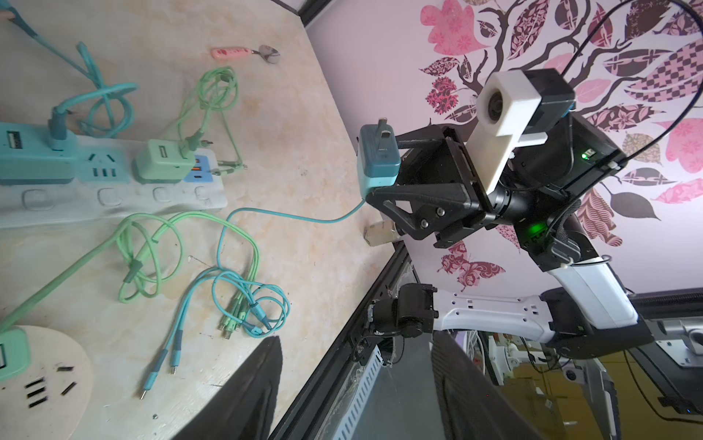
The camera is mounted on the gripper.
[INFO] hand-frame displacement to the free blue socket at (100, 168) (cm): 24.0 to the left, 1.7 up, 16.2 forward
